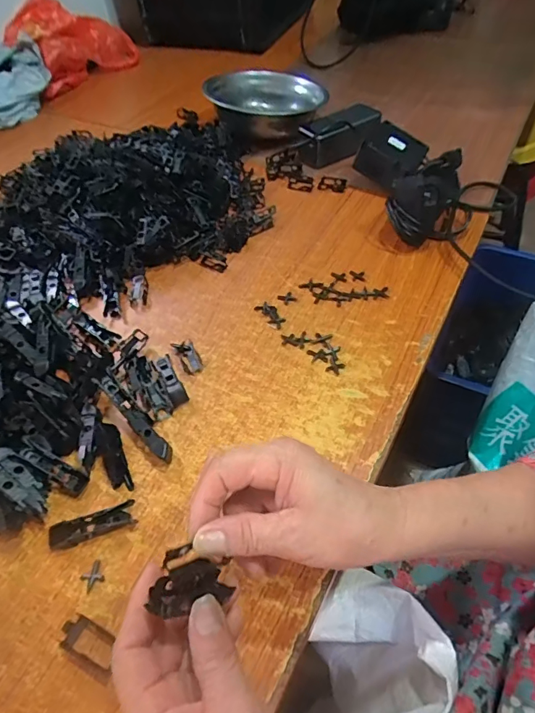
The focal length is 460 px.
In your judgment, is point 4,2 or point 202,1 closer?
point 202,1

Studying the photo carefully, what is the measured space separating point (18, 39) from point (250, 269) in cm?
88.2

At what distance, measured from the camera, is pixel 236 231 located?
0.613 metres

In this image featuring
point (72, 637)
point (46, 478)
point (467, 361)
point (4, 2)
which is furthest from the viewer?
point (4, 2)

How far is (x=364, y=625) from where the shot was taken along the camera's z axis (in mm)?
387

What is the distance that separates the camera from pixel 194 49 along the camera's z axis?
1212 millimetres

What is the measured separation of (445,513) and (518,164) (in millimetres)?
1157

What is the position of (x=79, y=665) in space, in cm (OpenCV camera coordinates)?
(-12.9, 21.2, 31.4)

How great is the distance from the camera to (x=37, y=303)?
50.9cm

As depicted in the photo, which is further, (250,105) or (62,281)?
(250,105)

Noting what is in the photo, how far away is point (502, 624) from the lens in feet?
1.109

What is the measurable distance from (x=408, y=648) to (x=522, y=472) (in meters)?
0.182

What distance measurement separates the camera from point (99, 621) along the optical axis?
329mm

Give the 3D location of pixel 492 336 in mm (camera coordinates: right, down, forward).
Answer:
(508, -45, 1031)

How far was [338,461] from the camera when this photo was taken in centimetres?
39.9

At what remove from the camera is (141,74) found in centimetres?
114.8

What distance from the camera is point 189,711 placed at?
226mm

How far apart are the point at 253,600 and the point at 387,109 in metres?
0.887

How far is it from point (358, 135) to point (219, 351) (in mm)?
419

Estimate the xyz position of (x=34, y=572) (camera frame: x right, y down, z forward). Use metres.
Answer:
(-0.182, 0.169, 0.358)

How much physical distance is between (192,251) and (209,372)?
19.5cm

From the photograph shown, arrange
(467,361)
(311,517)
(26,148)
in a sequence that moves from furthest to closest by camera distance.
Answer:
(467,361) → (26,148) → (311,517)

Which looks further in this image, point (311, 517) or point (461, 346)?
point (461, 346)
